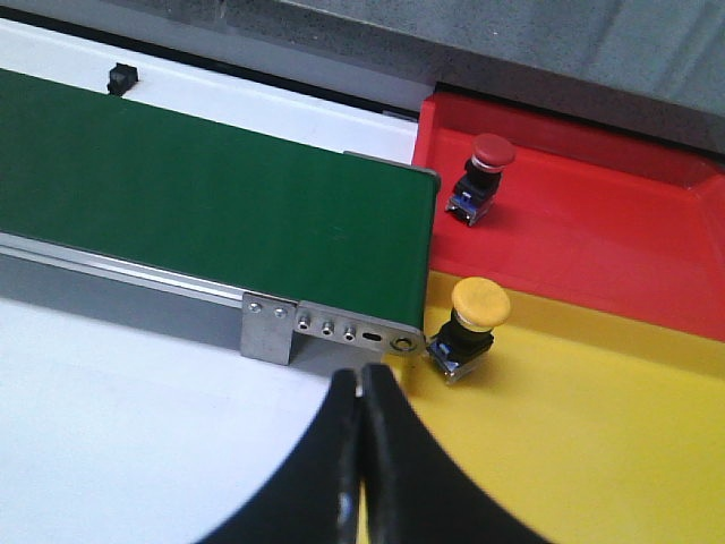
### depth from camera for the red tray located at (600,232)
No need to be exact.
approx. 53 cm

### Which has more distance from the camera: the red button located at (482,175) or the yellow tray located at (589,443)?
the red button

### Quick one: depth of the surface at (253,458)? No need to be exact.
approx. 34 cm

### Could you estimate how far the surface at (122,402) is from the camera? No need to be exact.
approx. 35 cm

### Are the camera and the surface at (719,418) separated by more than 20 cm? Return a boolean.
true

